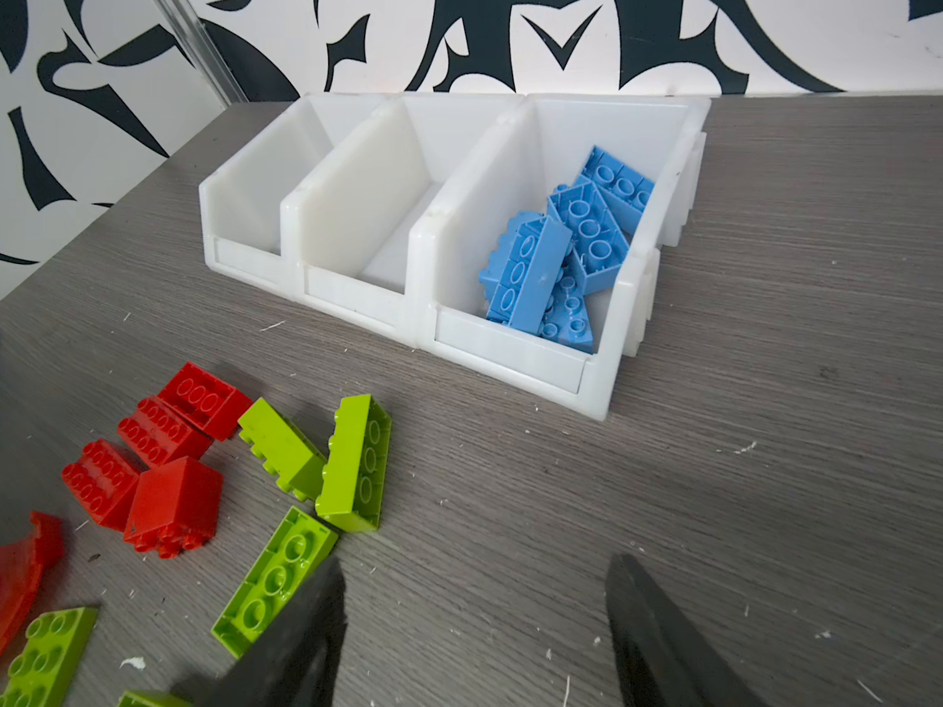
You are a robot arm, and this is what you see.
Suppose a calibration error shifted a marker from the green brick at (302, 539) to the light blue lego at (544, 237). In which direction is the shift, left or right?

right

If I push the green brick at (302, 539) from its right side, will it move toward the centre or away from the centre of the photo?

away from the centre

